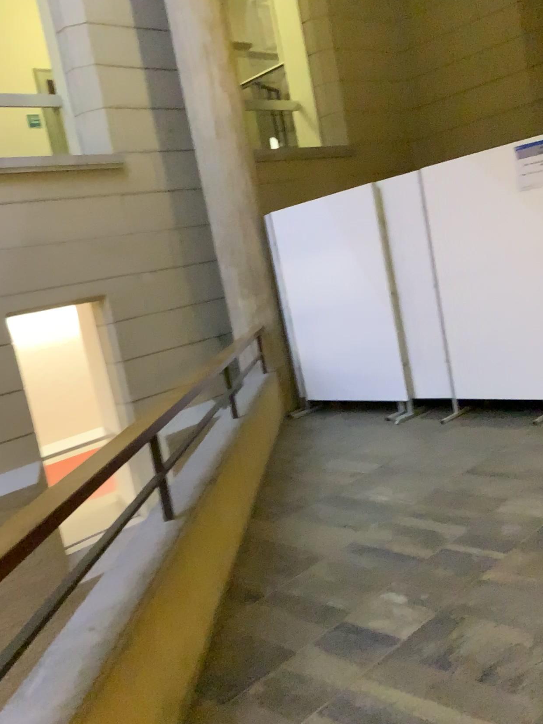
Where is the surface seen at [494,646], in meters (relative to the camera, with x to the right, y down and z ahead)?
(0.77, 0.99, 2.43)

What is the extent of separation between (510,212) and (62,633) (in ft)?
13.3

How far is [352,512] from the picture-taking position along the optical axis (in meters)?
3.95

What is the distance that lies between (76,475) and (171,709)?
852mm

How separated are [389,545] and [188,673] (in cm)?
130

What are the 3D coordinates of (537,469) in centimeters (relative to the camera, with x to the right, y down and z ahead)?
(154, 62, 405)

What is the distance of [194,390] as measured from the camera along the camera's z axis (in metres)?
3.79

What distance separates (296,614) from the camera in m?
2.93

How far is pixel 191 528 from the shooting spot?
3007 mm

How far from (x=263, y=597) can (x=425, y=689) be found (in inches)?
39.9

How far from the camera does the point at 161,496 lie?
125 inches

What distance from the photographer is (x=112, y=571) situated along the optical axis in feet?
8.06

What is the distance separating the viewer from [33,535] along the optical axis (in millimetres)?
1668

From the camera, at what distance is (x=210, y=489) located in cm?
349

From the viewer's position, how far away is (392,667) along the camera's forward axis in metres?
2.43

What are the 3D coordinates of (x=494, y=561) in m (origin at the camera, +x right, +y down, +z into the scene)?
(0.97, 0.87, 3.05)
